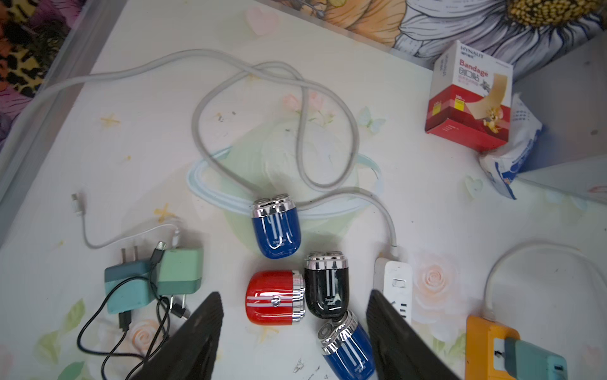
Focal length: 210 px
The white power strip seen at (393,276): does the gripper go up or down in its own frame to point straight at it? Down.
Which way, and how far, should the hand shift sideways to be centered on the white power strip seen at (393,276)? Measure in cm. 12.4 centimetres to the right.
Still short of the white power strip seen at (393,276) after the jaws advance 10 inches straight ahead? No.
